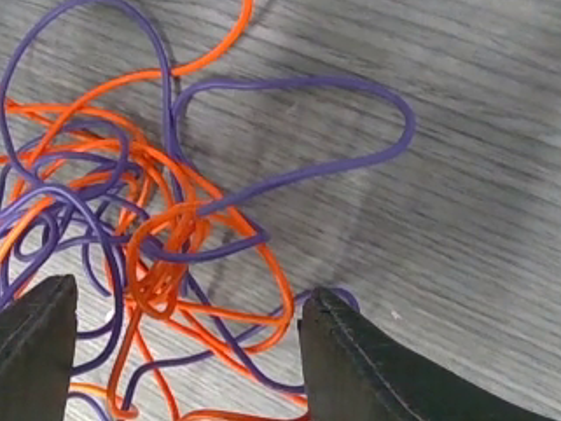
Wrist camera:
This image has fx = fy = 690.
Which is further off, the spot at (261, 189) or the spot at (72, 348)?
the spot at (261, 189)
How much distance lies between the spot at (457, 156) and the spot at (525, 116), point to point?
1.5 centimeters
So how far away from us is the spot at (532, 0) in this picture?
13.4 centimeters
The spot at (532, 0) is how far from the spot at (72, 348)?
11.4 centimeters
